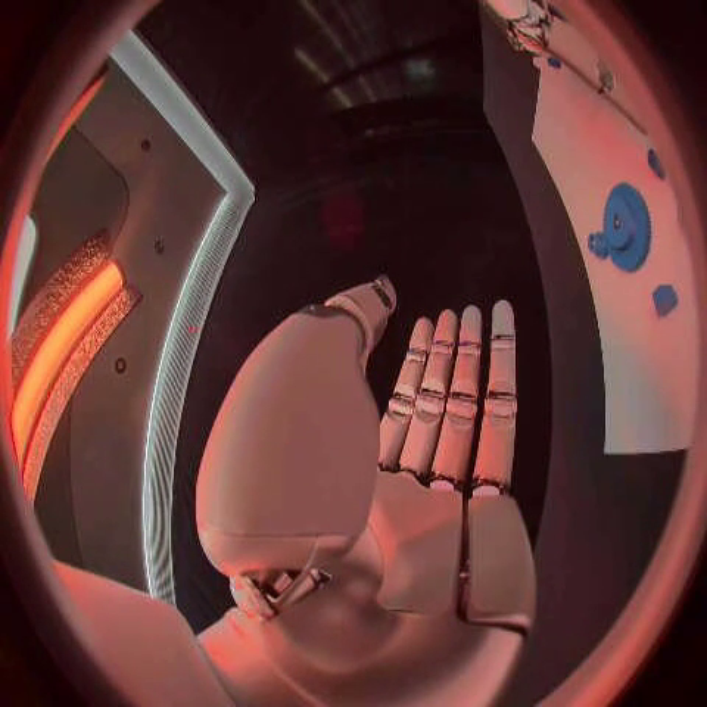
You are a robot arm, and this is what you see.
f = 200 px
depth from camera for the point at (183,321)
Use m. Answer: 1.031 meters
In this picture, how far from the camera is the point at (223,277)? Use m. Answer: 1.208 meters
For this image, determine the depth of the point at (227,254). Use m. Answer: 1.274 meters
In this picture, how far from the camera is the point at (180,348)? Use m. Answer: 1.019 meters
